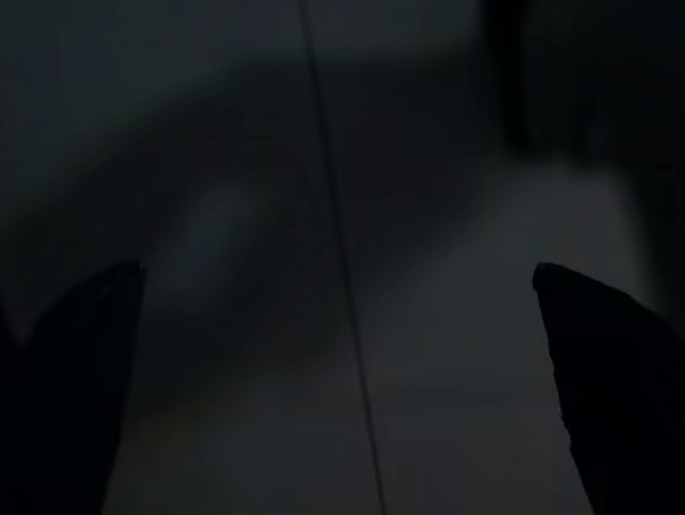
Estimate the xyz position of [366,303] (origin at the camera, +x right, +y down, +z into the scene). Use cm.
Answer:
(2.3, 4.4, 63.6)

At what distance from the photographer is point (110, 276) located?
101 mm

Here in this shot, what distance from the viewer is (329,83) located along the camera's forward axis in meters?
0.546

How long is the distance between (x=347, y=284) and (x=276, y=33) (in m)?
0.242

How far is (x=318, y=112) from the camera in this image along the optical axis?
21.93 inches

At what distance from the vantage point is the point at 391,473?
0.725m

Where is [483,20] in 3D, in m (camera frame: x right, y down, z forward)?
(0.114, -0.190, 0.518)

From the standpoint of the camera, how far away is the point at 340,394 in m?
0.689

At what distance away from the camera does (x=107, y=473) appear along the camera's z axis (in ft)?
0.295

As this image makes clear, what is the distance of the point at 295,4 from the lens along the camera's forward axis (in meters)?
0.521

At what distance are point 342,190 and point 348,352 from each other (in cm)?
17.4

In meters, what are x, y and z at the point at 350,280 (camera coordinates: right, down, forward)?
(0.008, 0.022, 0.627)

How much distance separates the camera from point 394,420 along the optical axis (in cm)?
69.5

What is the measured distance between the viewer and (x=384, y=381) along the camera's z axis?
0.675 metres
